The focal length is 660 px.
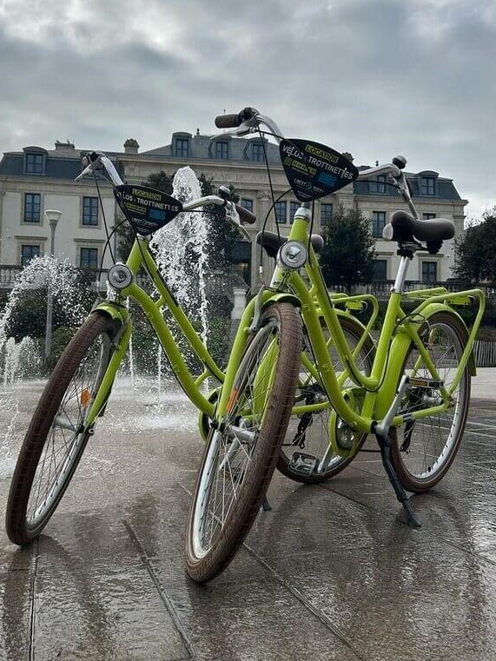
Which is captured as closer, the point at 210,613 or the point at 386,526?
the point at 210,613

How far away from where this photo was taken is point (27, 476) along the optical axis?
249cm

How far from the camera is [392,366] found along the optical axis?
3299 millimetres

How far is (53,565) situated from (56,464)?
1.56 feet

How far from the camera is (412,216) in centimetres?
355

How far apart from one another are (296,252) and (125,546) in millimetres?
1393

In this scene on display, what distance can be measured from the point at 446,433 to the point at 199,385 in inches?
63.0

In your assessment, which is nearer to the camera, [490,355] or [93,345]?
[93,345]

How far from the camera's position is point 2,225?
51.2m

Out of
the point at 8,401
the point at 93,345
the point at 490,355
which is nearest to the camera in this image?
the point at 93,345

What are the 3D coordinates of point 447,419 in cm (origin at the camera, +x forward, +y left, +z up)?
(395, -118, -53)

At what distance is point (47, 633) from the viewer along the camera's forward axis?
6.25 ft

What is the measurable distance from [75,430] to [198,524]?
0.72 meters

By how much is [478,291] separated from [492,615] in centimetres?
213

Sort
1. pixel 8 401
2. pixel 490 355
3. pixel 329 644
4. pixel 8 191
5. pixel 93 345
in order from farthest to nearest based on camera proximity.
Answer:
pixel 8 191, pixel 490 355, pixel 8 401, pixel 93 345, pixel 329 644

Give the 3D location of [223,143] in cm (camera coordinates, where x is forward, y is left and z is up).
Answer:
(5443, 204, 1557)

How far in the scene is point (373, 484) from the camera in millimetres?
3974

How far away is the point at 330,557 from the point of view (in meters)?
2.63

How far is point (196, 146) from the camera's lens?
5533cm

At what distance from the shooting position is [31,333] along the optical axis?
25628mm

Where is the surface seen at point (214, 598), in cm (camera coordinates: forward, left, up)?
(219, 11, -89)

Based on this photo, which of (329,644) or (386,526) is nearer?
(329,644)

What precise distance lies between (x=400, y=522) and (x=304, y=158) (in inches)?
68.9
